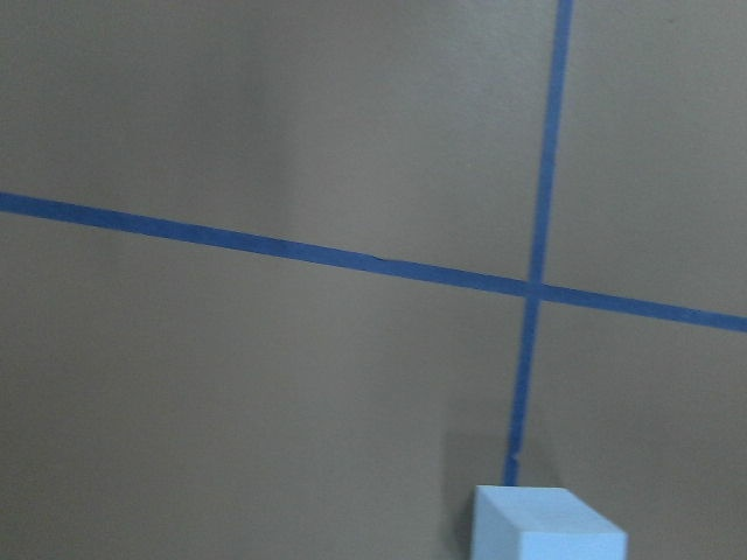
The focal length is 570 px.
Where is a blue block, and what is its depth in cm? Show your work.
Location: (522, 524)
Edges: (474, 523), (611, 523)
Size in pixels = 611 - 474 = 137 px
Real size: about 7.7 cm
Depth = focal length * real size / size in pixels = 570 * 7.7 / 137 = 32.0 cm
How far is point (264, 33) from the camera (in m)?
0.31
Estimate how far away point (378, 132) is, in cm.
32.9
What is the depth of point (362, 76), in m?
0.33
